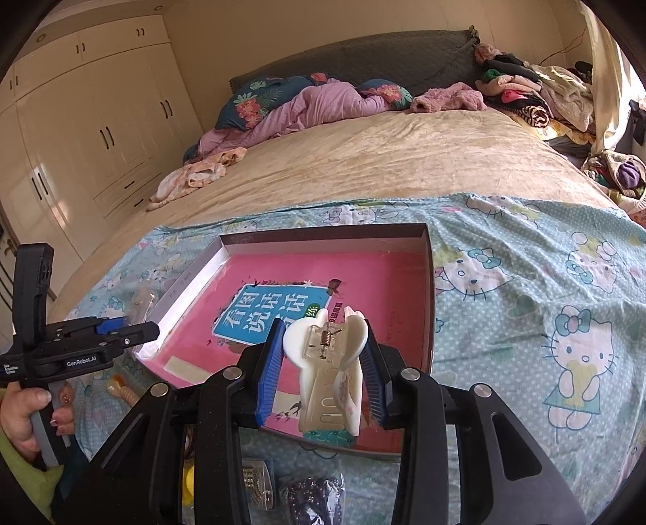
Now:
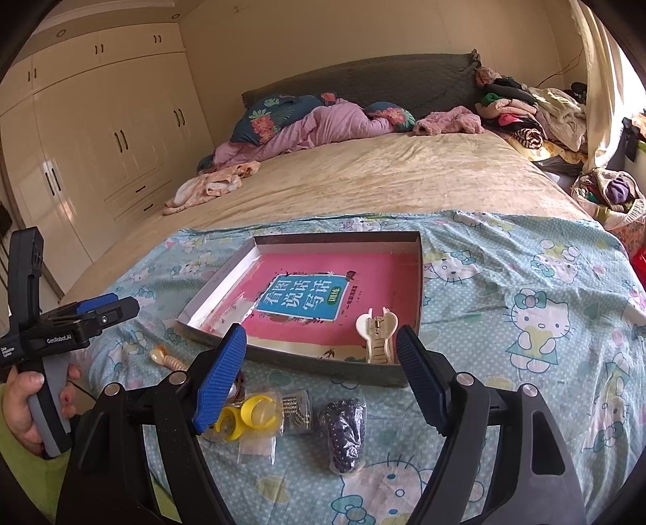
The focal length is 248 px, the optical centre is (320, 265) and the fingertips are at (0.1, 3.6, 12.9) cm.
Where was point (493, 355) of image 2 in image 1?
[527, 410]
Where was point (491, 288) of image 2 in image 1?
[525, 304]
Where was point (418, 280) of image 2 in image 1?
[427, 292]
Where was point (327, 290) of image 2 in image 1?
[301, 308]
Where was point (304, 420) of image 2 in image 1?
[262, 498]
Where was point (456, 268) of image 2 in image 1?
[477, 275]
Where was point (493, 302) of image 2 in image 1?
[529, 328]
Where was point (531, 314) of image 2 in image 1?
[574, 342]
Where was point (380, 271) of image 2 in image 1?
[373, 280]
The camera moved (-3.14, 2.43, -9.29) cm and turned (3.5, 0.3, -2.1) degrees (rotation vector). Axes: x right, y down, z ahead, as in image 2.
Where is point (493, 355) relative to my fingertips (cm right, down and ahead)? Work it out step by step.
Match in image 1: (527, 410)
Lens distortion: too large to triangulate
Estimated depth ~ 19.2 cm
Right of the camera ~ 17.4 cm
Down from the camera ~ 9.1 cm
From the fingertips = (right, down, depth) - fingertips = (17.4, 9.1, 19.2) - (0.1, 3.6, 12.9) = (17.3, 5.5, 6.3) cm
Between the fingers? no
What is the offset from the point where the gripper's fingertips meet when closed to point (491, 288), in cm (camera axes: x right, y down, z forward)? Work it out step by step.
Match in image 1: (525, 304)
Lens distortion: too large to triangulate
Estimated depth ~ 25.9 cm
Right of the camera ~ 21.6 cm
Down from the camera ~ 2.9 cm
From the fingertips = (right, down, depth) - fingertips = (21.6, 2.9, 25.9) - (0.1, 3.6, 12.9) = (21.5, -0.7, 13.0) cm
Between the fingers? no
